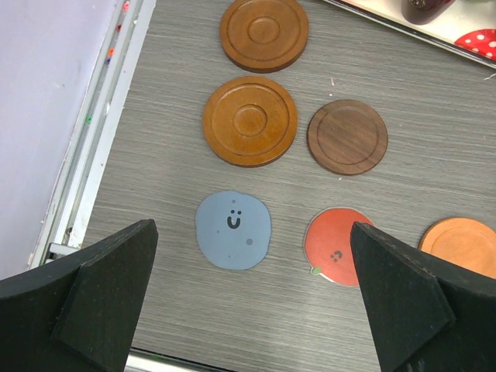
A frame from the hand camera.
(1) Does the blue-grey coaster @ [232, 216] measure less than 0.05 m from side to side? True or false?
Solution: False
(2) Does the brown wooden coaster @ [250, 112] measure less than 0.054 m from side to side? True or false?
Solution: False
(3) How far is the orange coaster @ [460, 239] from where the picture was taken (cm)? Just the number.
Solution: 34.3
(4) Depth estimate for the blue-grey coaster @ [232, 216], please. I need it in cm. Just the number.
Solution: 36.7
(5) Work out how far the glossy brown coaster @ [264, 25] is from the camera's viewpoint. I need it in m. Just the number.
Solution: 0.409
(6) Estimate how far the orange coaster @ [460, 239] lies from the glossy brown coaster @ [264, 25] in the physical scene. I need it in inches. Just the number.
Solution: 13.0
